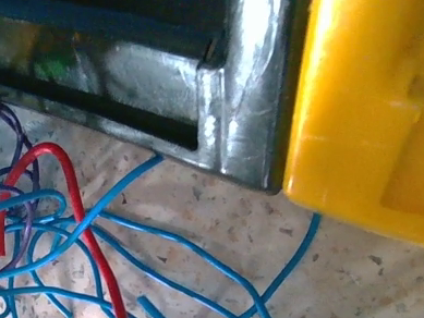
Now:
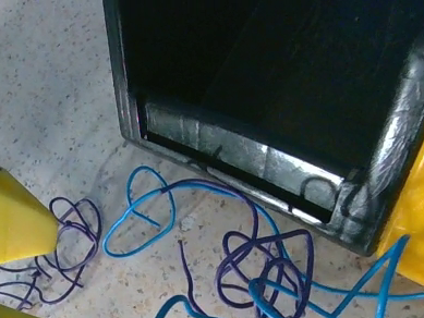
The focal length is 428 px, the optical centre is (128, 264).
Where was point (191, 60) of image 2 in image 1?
out of view
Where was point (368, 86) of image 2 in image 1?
out of view
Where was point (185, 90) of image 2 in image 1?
out of view
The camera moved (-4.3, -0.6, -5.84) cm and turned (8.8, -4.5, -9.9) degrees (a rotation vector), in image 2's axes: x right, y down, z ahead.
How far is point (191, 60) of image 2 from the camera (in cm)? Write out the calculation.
Match in image 1: out of view, so can't triangulate
Depth ≈ 19.4 cm
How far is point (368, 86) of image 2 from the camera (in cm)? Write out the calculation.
Match in image 1: out of view, so can't triangulate
Depth ≈ 17.2 cm
